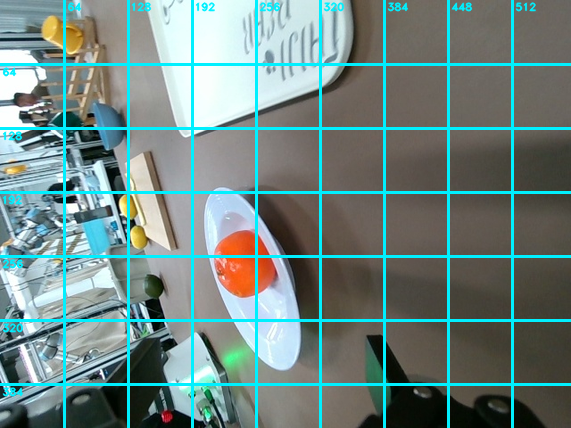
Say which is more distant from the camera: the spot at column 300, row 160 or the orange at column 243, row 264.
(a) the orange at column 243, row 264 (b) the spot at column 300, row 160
(a)
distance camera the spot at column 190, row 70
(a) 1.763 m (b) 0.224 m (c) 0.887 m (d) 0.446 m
(d)
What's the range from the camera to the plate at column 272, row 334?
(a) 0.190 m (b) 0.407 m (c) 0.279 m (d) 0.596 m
(b)
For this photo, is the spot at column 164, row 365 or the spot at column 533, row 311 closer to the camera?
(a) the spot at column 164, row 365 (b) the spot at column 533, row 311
(b)
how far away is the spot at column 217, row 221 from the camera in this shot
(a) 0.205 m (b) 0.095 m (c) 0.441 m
(c)
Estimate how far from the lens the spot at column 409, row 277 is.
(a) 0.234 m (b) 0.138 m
(a)
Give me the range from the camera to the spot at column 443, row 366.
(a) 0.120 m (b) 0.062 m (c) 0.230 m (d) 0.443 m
(c)
